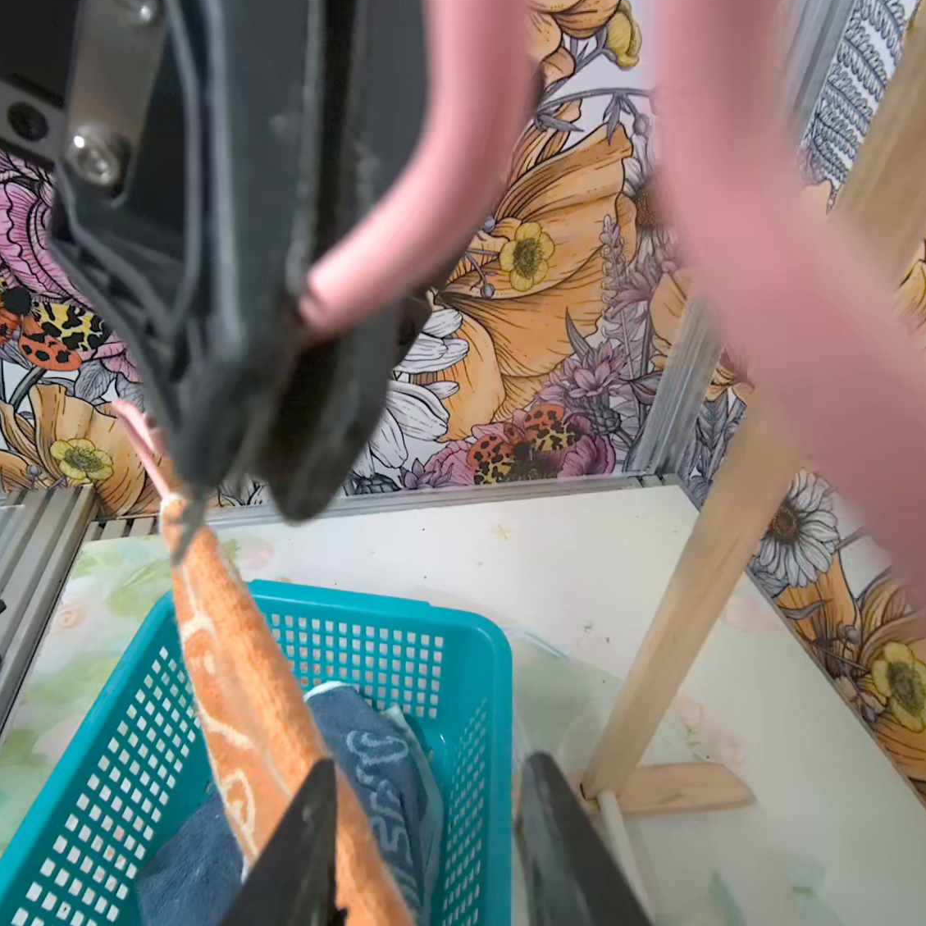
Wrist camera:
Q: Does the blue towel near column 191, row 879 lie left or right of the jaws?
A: Left.
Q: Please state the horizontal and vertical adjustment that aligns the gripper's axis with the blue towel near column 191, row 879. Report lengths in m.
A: Go 0.144 metres left and 0.263 metres down.
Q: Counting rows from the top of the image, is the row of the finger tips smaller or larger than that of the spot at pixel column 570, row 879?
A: The row number is smaller for the finger tips.
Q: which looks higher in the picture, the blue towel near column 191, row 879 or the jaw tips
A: The jaw tips are higher in the picture.
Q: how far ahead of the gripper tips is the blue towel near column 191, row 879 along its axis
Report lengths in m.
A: Looks like 0.125 metres.
